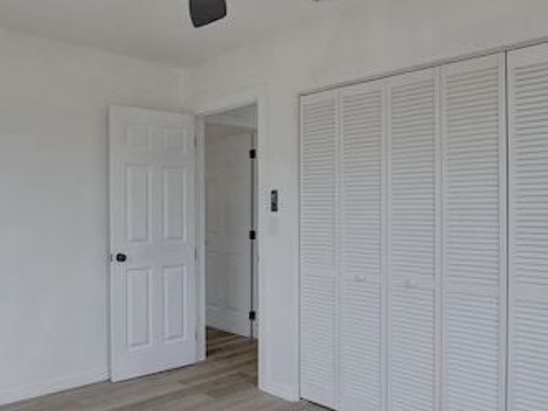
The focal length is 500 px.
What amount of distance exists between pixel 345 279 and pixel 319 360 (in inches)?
23.7

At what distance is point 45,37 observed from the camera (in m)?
3.33

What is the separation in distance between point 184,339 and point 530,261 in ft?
8.44

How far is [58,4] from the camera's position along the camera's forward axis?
2.81m

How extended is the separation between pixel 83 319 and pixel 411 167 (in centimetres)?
251

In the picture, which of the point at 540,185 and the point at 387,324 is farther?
the point at 387,324

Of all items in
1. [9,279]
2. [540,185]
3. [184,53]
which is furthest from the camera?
[184,53]

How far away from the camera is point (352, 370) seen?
10.9 feet

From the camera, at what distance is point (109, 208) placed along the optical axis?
367 cm

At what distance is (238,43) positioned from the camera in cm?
374

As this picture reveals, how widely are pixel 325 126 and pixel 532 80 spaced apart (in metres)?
1.16

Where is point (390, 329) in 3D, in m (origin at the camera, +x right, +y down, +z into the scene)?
(0.66, 0.74, 3.15)

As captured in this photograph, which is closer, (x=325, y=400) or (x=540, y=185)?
(x=540, y=185)

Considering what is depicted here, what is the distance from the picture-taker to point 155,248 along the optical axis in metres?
3.92

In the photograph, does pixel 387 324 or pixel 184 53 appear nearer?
pixel 387 324

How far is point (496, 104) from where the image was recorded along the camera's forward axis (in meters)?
2.79

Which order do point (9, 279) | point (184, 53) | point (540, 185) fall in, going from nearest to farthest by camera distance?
point (540, 185) < point (9, 279) < point (184, 53)

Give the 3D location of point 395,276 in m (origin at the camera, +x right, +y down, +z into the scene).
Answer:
(0.69, 0.42, 3.13)

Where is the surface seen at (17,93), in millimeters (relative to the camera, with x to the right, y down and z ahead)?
(-1780, -784, 3209)

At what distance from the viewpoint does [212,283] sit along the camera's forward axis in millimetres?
5558

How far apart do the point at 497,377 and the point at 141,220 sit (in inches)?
98.9

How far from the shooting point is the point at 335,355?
3382mm

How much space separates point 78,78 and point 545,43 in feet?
9.46
